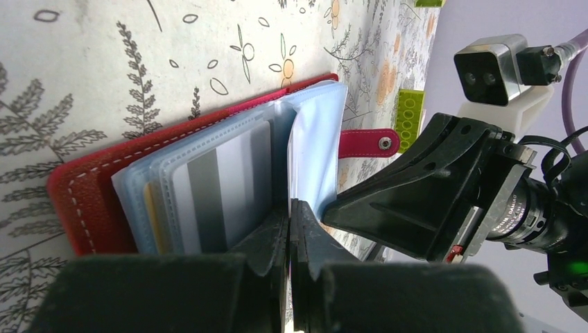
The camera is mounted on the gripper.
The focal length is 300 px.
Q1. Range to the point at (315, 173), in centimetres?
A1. That's 17.8 cm.

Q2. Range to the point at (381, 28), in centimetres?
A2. That's 25.9 cm.

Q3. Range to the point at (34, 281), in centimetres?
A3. That's 6.7 cm.

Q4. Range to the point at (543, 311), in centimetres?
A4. That's 60.5 cm.

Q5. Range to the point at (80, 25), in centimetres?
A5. That's 6.4 cm.

